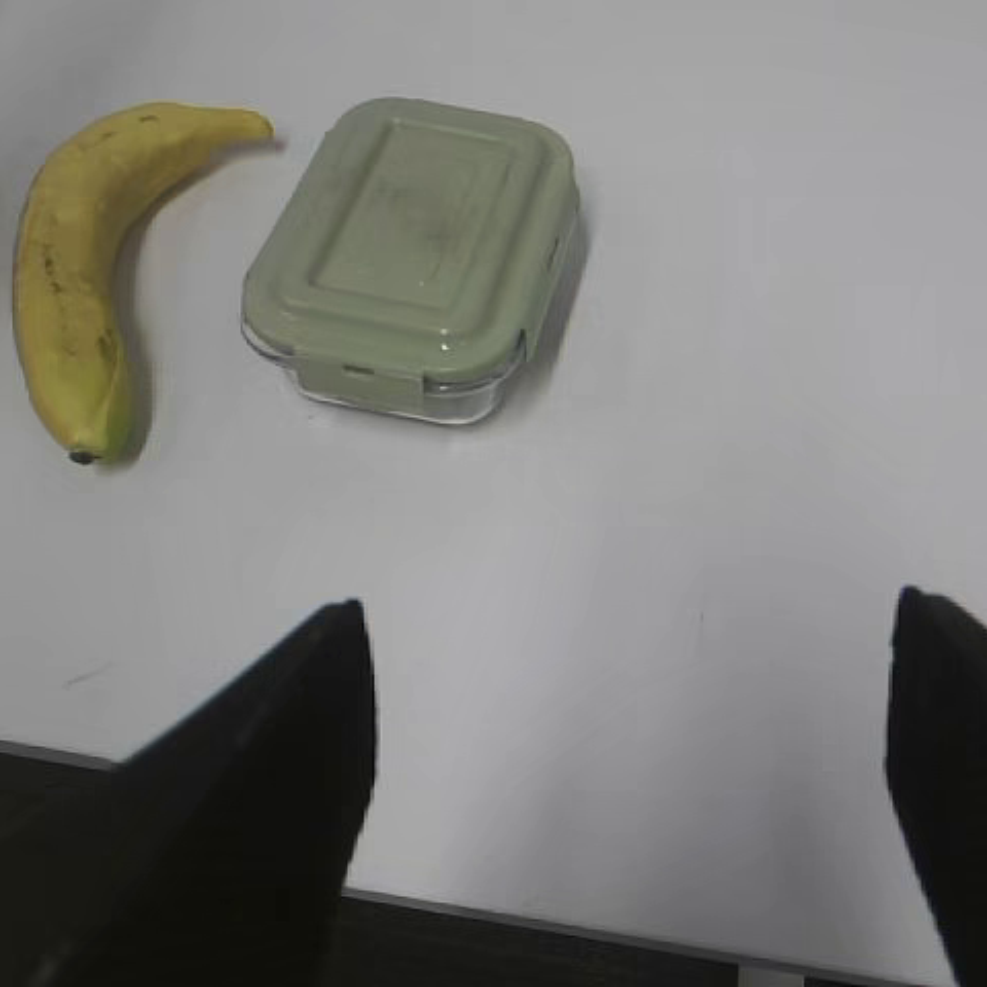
tool tip to the banana at pixel 110,173, in tool frame
Report lengths in centimeters.
Answer: left: 20.9, up: 0.5, forward: 33.7
